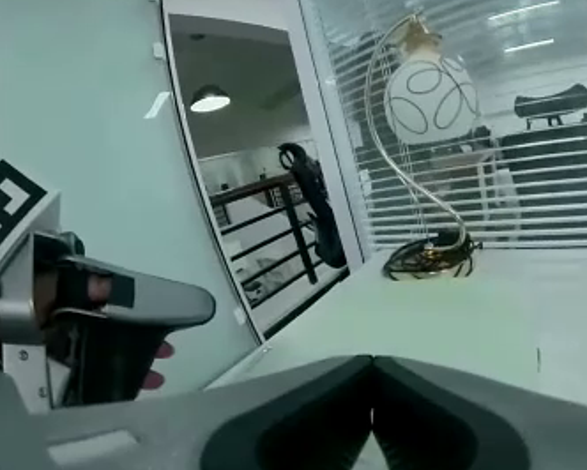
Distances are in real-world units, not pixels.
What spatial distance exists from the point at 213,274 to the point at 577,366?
1.394 m

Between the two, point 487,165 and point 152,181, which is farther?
point 152,181

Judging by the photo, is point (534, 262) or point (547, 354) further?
point (534, 262)

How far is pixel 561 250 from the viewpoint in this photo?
0.279 meters

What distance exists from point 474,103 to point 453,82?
45 millimetres

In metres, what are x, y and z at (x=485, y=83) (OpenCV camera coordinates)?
(0.293, -0.252, 0.319)

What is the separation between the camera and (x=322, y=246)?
1.662 m

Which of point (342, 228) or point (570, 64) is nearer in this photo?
point (570, 64)

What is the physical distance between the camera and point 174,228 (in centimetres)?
127.6

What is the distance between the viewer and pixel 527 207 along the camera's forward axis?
0.328 metres

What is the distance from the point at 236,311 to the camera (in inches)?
56.36

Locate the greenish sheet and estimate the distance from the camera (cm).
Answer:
(462, 315), 27.6 cm

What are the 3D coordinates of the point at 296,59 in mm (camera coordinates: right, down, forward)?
(-14, -403, 564)

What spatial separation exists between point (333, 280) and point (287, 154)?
0.992m

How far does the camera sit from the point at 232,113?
3014 mm

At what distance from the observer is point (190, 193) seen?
1315 millimetres

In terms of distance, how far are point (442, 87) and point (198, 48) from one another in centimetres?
262.0

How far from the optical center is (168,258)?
4.144 ft
